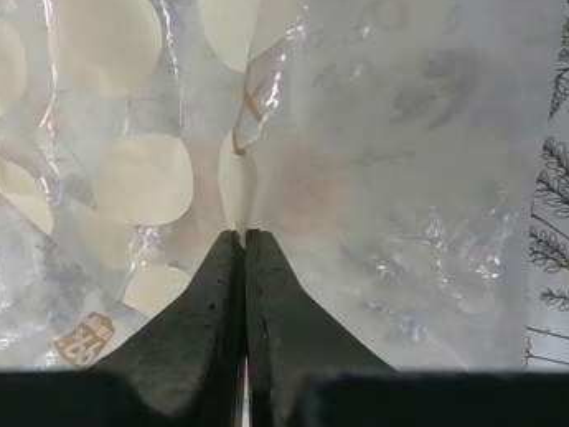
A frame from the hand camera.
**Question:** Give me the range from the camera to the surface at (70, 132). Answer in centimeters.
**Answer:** The surface at (70, 132) has a depth from the camera of 20.8 centimetres.

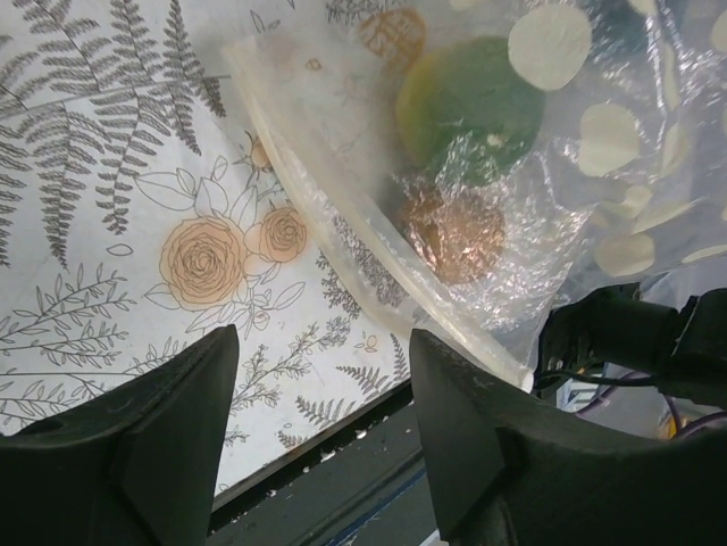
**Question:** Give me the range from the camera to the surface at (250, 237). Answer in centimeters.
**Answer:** The surface at (250, 237) has a depth from the camera of 21.8 centimetres.

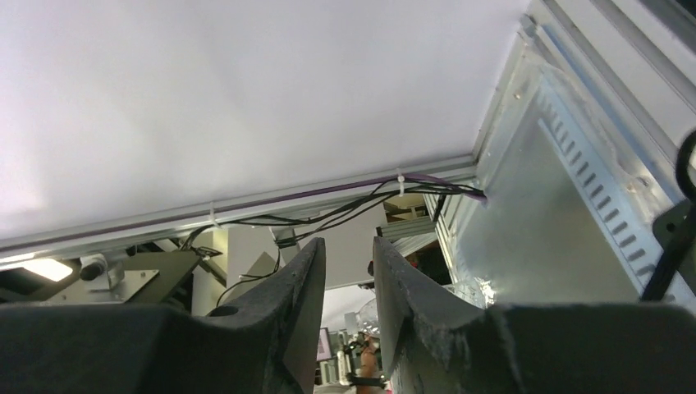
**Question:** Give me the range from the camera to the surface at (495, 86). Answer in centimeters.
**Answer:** The surface at (495, 86) has a depth from the camera of 40.6 centimetres.

